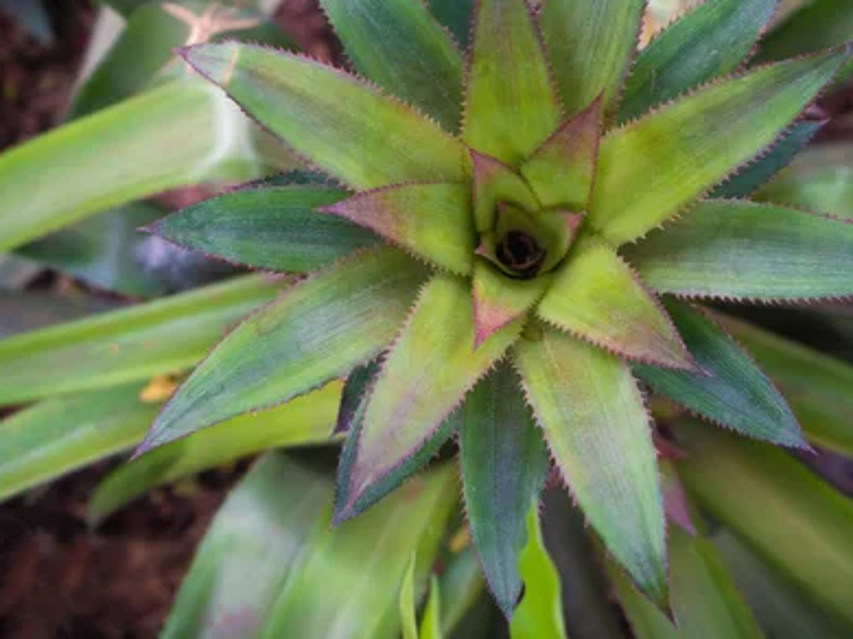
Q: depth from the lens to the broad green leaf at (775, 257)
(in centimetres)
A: 34.6cm
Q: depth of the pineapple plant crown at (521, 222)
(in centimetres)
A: 36.7cm
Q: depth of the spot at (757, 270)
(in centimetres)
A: 34.6cm
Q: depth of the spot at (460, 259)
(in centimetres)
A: 35.7cm
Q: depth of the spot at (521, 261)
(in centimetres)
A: 37.2cm
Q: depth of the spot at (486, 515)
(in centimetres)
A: 35.7cm
